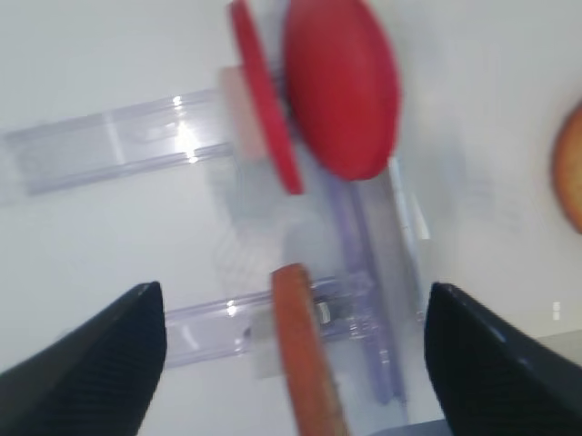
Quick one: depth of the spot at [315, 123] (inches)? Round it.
Maybe 7in.
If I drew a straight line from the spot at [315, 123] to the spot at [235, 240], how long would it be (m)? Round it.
Just about 0.09m.
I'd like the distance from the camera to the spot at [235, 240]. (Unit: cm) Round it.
Around 24cm.
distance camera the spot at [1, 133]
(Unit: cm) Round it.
Approximately 23cm.
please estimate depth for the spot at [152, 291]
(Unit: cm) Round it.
Close to 11cm.
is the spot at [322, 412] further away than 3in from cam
Yes
